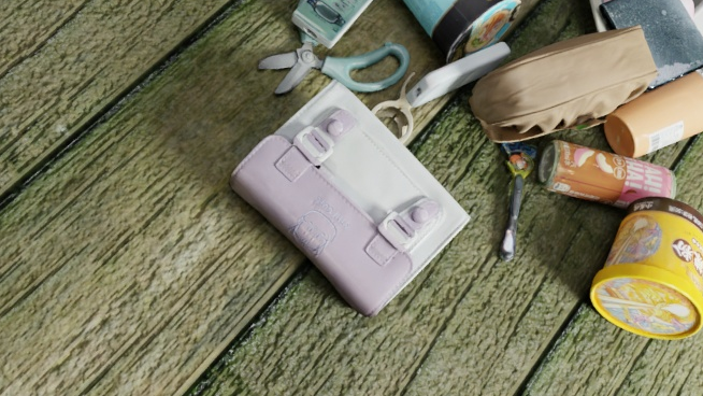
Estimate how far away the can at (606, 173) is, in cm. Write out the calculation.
Opposite edges: (539, 162), (675, 195)
Physical span across the view ≈ 15.6 cm
Apparent span = √((675 − 539)² + (195 − 162)²) = 140 px
Focal length ≈ 990 px
Distance from the camera = focal length × physical span / apparent span = 990 × 15.6 / 140 = 110.3 cm
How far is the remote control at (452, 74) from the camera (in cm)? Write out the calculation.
Opposite edges: (406, 98), (510, 50)
Physical span across the view ≈ 12.5 cm
Apparent span = √((510 − 406)² + (98 − 50)²) = 115 px
Distance from the camera = focal length × physical span / apparent span = 990 × 12.5 / 115 = 107.6 cm
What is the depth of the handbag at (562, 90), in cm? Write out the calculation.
Opposite edges: (471, 111), (655, 61)
Physical span across the view ≈ 20.9 cm
Apparent span = √((655 − 471)² + (111 − 61)²) = 191 px
Distance from the camera = focal length × physical span / apparent span = 990 × 20.9 / 191 = 108.3 cm
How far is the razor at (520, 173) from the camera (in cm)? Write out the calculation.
Opposite edges: (513, 142), (511, 259)
Physical span across the view ≈ 12.8 cm
Apparent span = √((513 − 511)² + (259 − 142)²) = 117 px
Distance from the camera = focal length × physical span / apparent span = 990 × 12.8 / 117 = 108.3 cm
